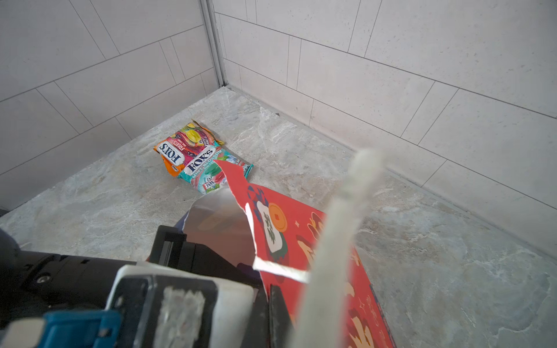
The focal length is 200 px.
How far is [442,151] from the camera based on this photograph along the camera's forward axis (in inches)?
16.01

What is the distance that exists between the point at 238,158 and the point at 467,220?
51.8 cm

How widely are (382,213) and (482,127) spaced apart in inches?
8.43

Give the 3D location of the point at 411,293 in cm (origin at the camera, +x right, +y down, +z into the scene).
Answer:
(25.0, 17.2, 33.9)

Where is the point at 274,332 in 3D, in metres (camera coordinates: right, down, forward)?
(0.002, 0.046, 0.067)

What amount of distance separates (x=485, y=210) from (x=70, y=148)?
3.414 ft

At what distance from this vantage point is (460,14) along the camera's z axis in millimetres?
289

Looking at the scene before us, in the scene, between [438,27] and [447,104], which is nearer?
[438,27]

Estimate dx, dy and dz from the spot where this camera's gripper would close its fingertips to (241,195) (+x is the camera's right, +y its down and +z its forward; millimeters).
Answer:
(-16, -45, 30)

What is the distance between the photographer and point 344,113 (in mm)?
509

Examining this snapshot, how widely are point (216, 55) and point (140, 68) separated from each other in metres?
0.256

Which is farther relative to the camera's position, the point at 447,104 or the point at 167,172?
the point at 167,172

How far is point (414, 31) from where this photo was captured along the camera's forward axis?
0.332 meters

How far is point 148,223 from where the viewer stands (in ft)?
1.418

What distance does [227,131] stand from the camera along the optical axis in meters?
0.592

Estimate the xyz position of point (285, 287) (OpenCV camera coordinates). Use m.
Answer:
(0.009, 0.050, 0.105)

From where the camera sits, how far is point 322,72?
0.485 m

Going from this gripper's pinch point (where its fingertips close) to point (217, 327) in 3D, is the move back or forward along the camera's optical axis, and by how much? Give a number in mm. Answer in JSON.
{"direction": "back", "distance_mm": 20}

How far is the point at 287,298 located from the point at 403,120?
0.468 meters

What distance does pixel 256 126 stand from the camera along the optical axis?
60.0 centimetres

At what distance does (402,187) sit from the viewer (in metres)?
0.459

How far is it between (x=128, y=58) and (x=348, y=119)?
628mm

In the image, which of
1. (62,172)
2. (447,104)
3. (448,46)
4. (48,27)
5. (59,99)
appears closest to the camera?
(448,46)

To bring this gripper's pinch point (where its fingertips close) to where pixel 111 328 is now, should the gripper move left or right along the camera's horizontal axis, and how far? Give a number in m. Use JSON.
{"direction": "left", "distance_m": 0.052}

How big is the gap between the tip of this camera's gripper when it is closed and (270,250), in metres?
0.025

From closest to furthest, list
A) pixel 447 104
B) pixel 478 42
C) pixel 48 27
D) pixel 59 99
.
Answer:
1. pixel 478 42
2. pixel 447 104
3. pixel 48 27
4. pixel 59 99
